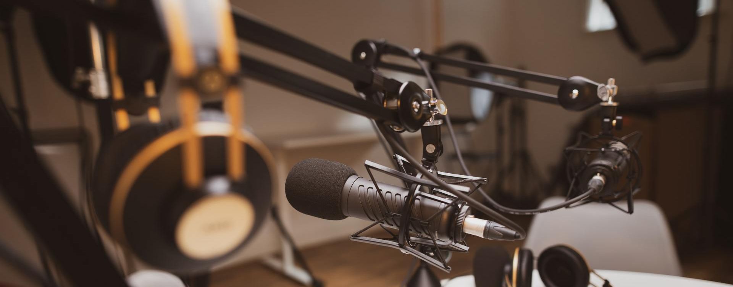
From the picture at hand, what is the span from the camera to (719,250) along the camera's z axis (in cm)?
258

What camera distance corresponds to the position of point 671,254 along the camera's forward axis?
1231 mm

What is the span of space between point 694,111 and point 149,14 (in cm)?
327

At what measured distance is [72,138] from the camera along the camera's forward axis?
6.44 ft

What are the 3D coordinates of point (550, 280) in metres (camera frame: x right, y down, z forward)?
(0.35, 0.26, 0.82)

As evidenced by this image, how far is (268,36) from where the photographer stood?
323 millimetres

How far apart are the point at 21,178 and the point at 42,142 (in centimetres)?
187

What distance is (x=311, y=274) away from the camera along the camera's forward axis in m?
2.40

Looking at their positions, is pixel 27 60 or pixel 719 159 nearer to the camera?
pixel 27 60

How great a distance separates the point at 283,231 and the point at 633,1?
7.49 ft

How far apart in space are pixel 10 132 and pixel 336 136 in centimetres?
249

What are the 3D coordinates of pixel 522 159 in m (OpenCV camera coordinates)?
(1.38, 0.14, 3.81)

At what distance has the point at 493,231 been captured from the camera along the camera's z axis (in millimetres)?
453

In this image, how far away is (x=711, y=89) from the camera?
7.80ft

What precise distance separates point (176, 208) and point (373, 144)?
2781 millimetres

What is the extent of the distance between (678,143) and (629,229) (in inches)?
71.1

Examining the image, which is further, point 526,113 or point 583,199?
point 526,113

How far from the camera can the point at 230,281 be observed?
247cm

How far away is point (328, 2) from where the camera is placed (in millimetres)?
2955

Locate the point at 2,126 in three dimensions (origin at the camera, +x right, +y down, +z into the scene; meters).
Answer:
(-0.30, -0.01, 0.36)

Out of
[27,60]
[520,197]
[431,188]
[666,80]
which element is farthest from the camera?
[520,197]

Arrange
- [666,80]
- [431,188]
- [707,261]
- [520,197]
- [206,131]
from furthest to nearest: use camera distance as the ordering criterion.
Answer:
[520,197]
[666,80]
[707,261]
[431,188]
[206,131]

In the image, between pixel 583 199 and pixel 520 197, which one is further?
pixel 520 197
